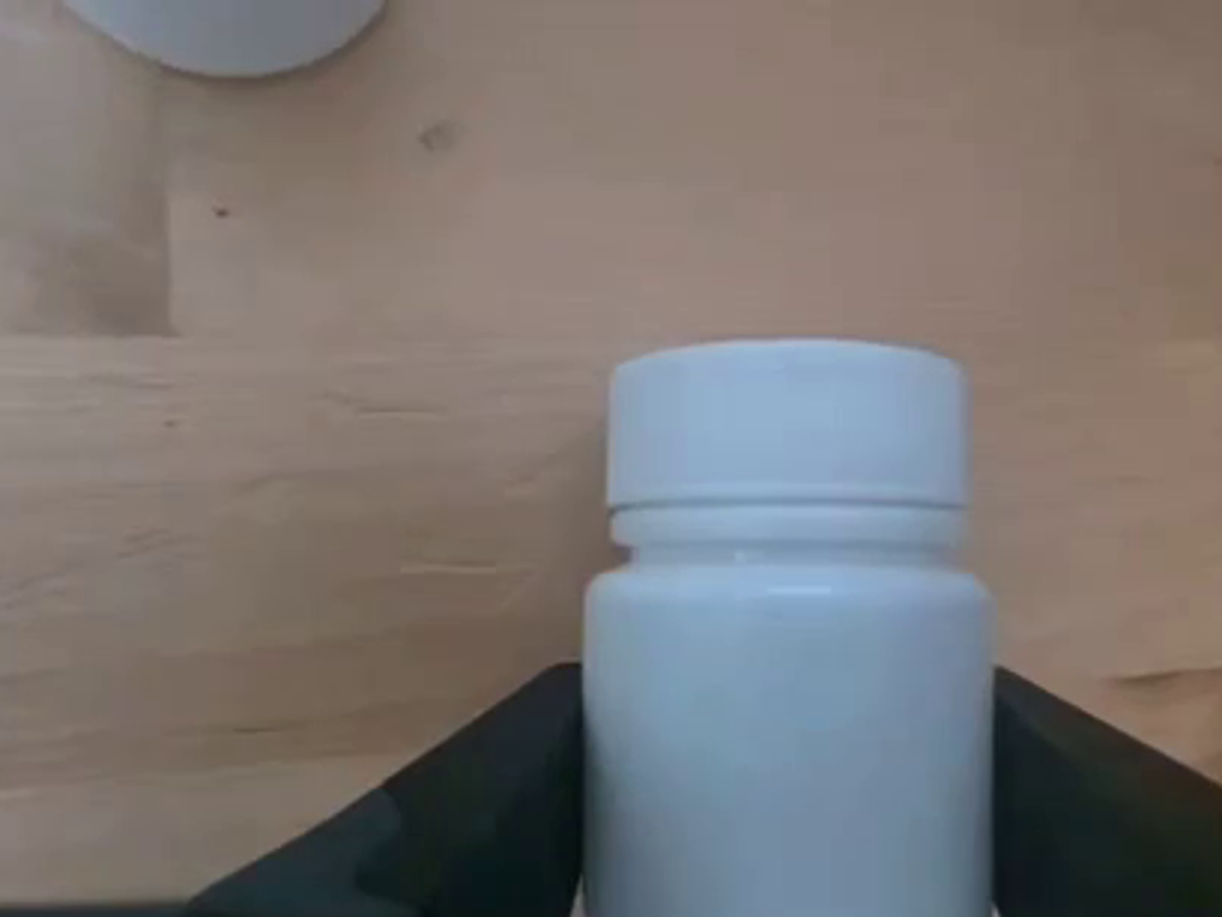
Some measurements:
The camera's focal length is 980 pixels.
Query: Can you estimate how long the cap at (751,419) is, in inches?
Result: I'd say 1.3in.
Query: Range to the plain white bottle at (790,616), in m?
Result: I'd estimate 0.078m.
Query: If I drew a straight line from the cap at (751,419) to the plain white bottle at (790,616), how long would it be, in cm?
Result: Roughly 1.7cm in a straight line.
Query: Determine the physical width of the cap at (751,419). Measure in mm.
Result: About 13mm.
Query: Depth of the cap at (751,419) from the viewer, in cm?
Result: Roughly 8.2cm.
